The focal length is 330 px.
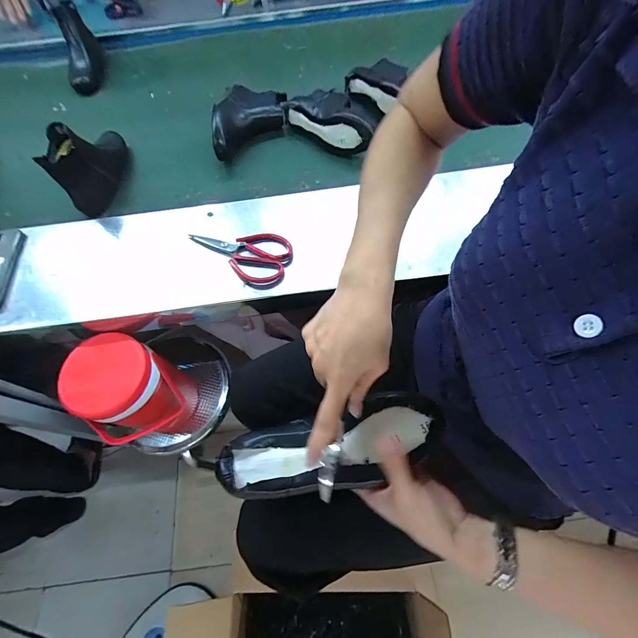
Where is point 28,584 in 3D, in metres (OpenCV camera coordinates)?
(-0.912, 0.835, 1.025)

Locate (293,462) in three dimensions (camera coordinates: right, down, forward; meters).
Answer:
(-0.026, 0.143, 0.325)

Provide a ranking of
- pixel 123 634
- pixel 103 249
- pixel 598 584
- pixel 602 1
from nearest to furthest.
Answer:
pixel 602 1
pixel 598 584
pixel 103 249
pixel 123 634

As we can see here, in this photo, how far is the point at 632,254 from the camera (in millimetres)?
157

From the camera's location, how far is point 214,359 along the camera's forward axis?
81.6cm

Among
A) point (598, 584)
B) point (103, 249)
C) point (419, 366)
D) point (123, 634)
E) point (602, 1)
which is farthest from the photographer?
point (123, 634)

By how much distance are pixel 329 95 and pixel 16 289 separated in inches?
29.61

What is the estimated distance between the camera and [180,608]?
2.458 ft

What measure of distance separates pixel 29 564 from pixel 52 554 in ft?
0.206

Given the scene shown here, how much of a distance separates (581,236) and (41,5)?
1.831 meters

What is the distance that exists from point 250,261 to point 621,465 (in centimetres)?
53.0

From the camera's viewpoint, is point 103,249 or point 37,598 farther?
point 37,598

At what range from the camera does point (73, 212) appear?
2.176 feet

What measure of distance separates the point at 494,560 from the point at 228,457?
255 mm

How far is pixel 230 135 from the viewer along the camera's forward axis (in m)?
0.726

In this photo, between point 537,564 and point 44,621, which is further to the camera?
point 44,621

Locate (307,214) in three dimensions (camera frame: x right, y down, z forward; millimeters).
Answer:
(-22, -211, 655)

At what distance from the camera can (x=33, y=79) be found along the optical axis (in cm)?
94.8

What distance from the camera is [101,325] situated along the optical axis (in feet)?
1.876

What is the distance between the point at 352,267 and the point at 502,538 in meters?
0.277

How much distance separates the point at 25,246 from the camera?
2.006 feet

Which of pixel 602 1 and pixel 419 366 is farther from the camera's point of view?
pixel 419 366

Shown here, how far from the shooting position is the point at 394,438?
33.1 cm
